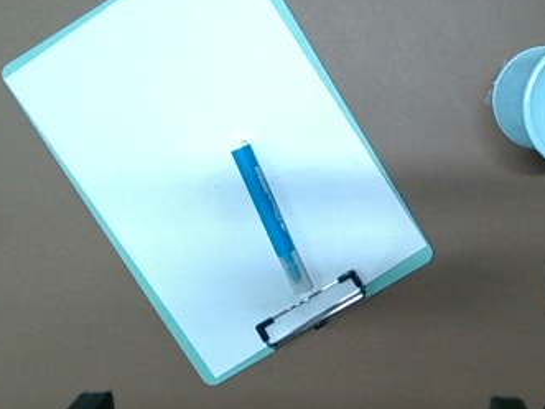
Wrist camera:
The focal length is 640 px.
Q: Where along the depth axis is the spot at pixel (81,15), counting from the camera in mm?
A: About 515 millimetres.
Q: How far apart, point to point, are the spot at pixel (190,91) and the spot at pixel (270,187) in mm?
A: About 99 millimetres.
Q: Can you tell how far the spot at pixel (270,187) is from the camera in mm?
A: About 519 millimetres.
Q: The spot at pixel (185,340) is how far from the camera in mm?
A: About 550 millimetres.
